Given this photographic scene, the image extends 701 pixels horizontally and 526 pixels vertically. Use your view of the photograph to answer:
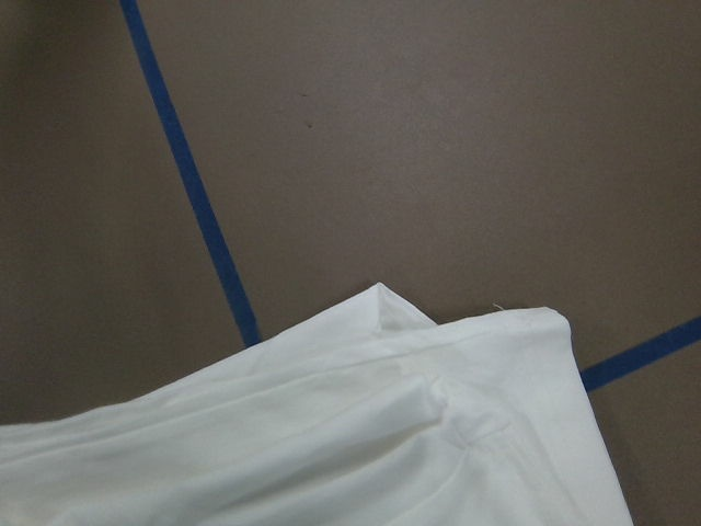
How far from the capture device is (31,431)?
0.817 feet

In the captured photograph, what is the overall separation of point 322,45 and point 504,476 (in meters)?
0.257

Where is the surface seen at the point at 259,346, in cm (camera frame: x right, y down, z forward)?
(-4.7, 4.3, 25.4)

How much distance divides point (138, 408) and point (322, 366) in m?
0.093

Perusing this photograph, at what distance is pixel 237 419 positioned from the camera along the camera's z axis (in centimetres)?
24.4

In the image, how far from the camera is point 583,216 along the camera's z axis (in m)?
0.263

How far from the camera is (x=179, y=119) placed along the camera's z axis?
0.300 metres

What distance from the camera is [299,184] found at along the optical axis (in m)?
0.281

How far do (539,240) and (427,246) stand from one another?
2.25 inches

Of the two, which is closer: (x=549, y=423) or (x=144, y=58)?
(x=549, y=423)

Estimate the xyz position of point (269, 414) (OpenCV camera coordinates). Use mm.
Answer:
(-39, 74, 244)

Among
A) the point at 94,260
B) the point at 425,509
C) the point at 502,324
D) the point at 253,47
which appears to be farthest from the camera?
the point at 253,47

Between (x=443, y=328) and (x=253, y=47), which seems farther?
(x=253, y=47)

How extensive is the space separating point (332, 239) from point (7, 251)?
18.3 cm

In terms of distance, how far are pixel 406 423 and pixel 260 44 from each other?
0.238 meters

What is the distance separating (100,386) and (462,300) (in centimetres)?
18.7

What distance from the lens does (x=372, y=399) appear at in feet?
0.793

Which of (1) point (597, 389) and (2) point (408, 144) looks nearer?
(1) point (597, 389)

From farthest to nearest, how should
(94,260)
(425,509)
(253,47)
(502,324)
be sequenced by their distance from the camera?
(253,47) → (94,260) → (502,324) → (425,509)

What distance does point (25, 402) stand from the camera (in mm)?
255

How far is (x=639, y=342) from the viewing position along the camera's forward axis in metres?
0.241

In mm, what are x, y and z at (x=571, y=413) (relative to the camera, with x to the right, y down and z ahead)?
(100, 70, 231)

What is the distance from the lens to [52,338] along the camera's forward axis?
0.264 meters
